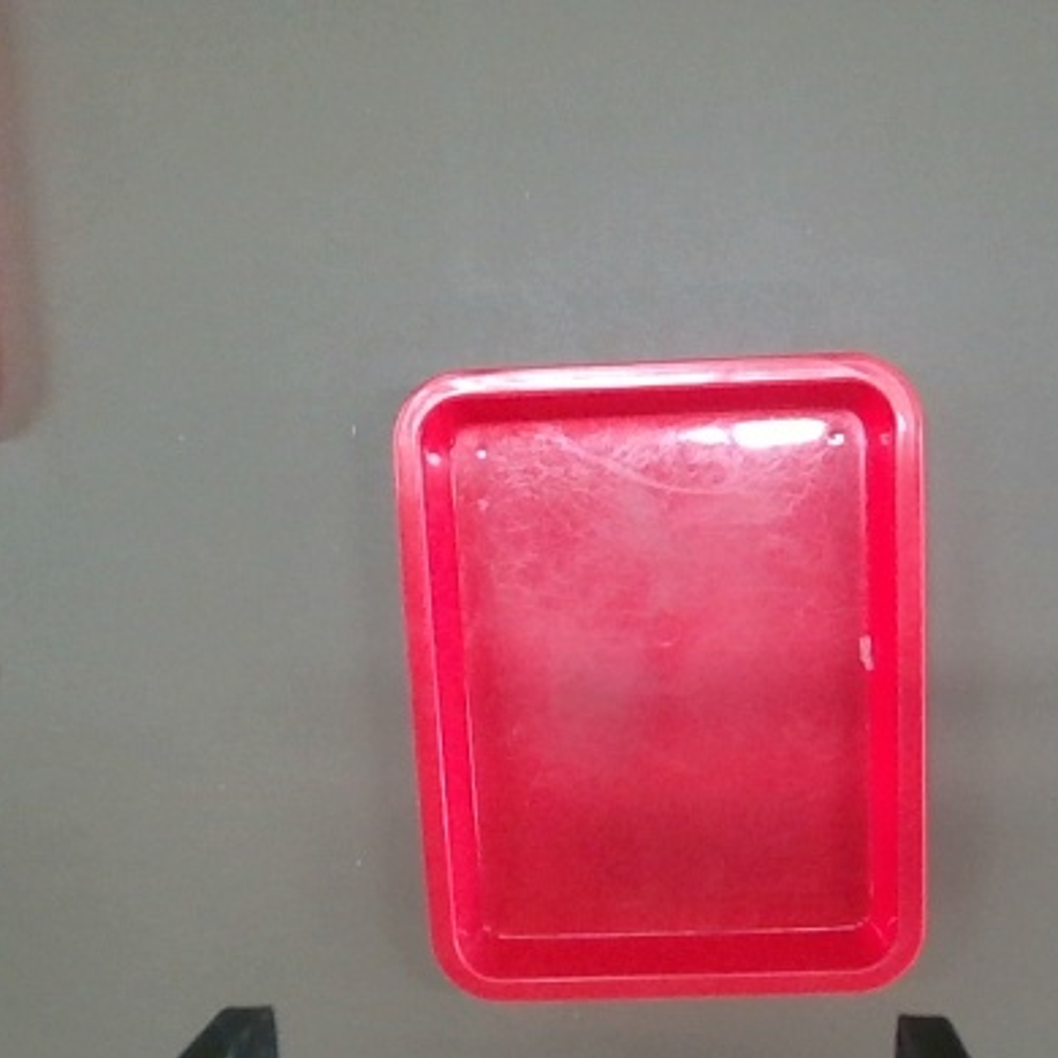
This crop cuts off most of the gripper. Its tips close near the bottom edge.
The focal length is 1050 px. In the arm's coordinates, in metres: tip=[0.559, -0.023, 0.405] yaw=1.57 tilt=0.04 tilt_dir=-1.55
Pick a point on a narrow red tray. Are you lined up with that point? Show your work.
Narrow red tray: pixel (663, 557)
Where the gripper would land: (668, 677)
Error right in the picture ≈ -0.002 m
Error up in the picture ≈ 0.065 m
Picture right, in the arm's axes = (cos(yaw), sin(yaw)) = (cos(1.57), sin(1.57)) = (0.001, 1.000)
Picture up, in the arm's axes = (-sin(yaw), cos(yaw)) = (-1.000, 0.001)
Move = error right × picture right + error up × picture up = -0.002 × (0.001, 1.000) + 0.065 × (-1.000, 0.001) = (-0.065, -0.002) m
Goal = tip + move = (0.559, -0.023) + (-0.065, -0.002) = (0.494, -0.025) m
Length of the move = √((-0.065)² + (-0.002)²) = 0.065 m
Lined up (within 0.02 m)? 0.065 ≥ 0.02, so no
